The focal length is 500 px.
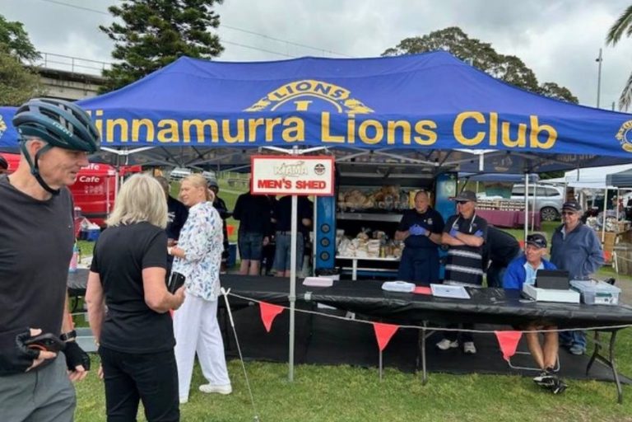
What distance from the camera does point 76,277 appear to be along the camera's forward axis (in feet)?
15.7

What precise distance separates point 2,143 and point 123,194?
2.81 metres

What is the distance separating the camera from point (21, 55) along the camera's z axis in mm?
32781

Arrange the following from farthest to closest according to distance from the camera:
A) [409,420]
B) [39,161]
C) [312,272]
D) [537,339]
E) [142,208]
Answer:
1. [312,272]
2. [537,339]
3. [409,420]
4. [142,208]
5. [39,161]

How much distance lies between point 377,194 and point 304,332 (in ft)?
8.76

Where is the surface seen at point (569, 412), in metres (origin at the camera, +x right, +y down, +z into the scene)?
(1.94, 1.53, 3.79)

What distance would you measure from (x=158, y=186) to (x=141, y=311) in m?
0.59

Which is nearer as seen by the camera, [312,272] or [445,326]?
[445,326]

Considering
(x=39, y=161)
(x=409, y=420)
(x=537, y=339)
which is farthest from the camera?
(x=537, y=339)

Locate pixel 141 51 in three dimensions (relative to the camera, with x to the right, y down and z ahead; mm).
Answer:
(-8488, -7729, 24125)

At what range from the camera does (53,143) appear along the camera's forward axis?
1549 mm

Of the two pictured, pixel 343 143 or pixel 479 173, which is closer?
pixel 343 143

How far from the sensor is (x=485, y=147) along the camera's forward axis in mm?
4047

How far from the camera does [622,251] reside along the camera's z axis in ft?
38.0

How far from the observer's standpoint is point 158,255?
222cm

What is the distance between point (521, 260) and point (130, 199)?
3.75 metres

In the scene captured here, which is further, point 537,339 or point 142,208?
point 537,339

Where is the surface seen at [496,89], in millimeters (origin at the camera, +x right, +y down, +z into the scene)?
(1831, -1231, 5039)

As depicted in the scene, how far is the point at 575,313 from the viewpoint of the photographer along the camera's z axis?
3914 mm

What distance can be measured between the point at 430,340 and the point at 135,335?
380 centimetres

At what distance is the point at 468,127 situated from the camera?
4055 millimetres

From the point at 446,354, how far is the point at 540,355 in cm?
96

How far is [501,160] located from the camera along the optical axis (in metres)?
7.13
